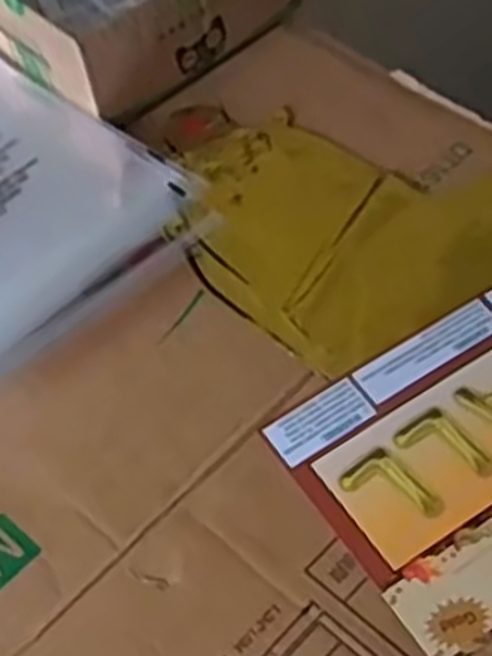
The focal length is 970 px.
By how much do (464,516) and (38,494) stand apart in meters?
0.23

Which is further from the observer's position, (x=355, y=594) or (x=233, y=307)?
(x=233, y=307)

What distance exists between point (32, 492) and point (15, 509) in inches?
0.49

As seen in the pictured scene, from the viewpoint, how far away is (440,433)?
0.52m

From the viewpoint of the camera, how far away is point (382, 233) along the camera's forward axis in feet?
2.01

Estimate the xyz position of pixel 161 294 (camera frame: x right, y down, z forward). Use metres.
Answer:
(-0.049, -0.018, 0.592)

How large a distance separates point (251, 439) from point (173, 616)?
0.11 m

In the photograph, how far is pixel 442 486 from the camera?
0.51m

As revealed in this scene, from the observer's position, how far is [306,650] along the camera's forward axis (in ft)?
1.52

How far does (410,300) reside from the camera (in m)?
0.58

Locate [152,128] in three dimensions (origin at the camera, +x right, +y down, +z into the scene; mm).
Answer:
(-60, -126, 671)

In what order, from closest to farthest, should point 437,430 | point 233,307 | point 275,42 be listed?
1. point 437,430
2. point 233,307
3. point 275,42

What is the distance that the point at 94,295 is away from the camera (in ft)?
1.96

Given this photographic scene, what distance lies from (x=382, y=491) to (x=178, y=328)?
0.517ft

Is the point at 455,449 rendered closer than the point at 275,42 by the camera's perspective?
Yes

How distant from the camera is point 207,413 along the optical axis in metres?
0.54

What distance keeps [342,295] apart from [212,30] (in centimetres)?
21.4

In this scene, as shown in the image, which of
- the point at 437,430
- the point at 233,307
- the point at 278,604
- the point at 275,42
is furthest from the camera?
the point at 275,42

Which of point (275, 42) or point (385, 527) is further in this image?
point (275, 42)

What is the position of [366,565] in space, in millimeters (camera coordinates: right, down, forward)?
(61, 121, 484)

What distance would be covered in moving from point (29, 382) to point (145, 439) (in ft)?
0.26

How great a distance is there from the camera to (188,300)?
0.59 meters

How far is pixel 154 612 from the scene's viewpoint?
0.48 m
